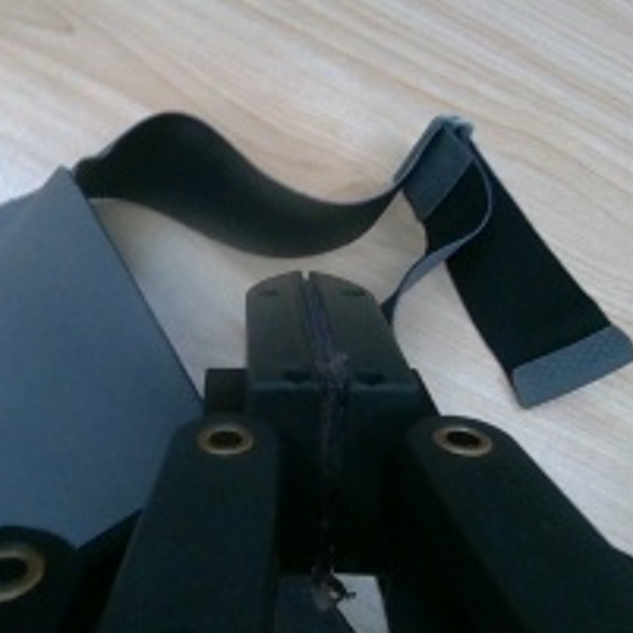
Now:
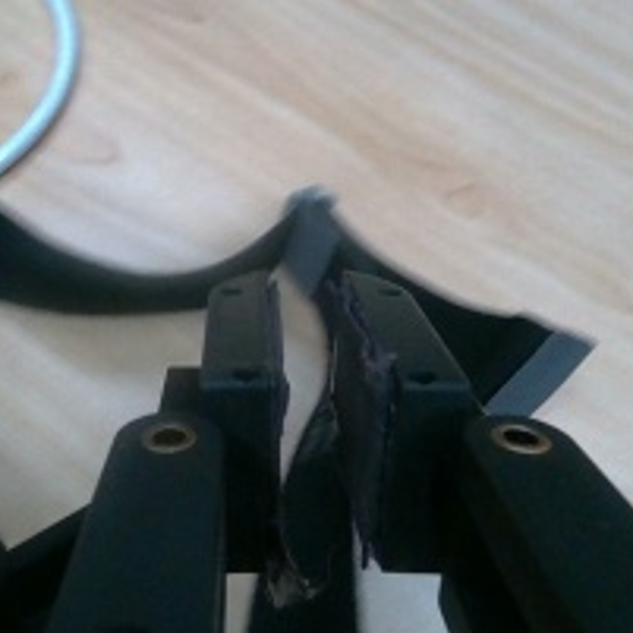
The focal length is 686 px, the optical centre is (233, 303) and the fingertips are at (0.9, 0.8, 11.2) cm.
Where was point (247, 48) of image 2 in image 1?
[120, 57]
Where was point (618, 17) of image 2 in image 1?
out of view
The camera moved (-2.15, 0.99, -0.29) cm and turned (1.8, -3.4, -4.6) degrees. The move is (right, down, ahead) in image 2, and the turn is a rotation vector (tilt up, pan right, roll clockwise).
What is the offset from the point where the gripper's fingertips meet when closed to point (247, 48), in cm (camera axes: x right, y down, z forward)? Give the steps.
In image 1: (120, 57)
Lens distortion: small
Without the rotation = (120, 57) rotated by (-1.8, 3.4, 4.6) degrees = (181, 76)
Parallax in x = 181 - 247 = -66 px
Pixels from centre = 181 - 233 = -52 px
Depth = (focal length * move right - pixels from centre * move ahead) / parallax = (686 * (-2.15) - (-52) * (-0.29)) / (-66) = (-1474.9 - 15.08) / (-66) = -1489.98 / (-66) = 22.6 cm
Right of the camera = (x - centre x) * depth / focal length = (247 - 233) * 22.6 / 686 = 0.5 cm
Down from the camera = (y - centre y) * depth / focal length = (48 - 303) * 22.6 / 686 = -8.4 cm
From the fingertips = (right, down, depth) - fingertips = (0.5, -8.4, 22.6) - (0.9, 0.8, 11.2) = (-0.4, -9.2, 11.4) cm
Between the fingers? no
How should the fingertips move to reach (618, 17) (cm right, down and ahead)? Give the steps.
In image 1: out of view, so can't triangulate
Estimated depth ~ 25.8 cm
Right of the camera ~ 14.6 cm
Down from the camera ~ -10.9 cm
From the fingertips = (right, down, depth) - fingertips = (14.6, -10.9, 25.8) - (0.9, 0.8, 11.2) = (13.7, -11.7, 14.6) cm
Between the fingers? no
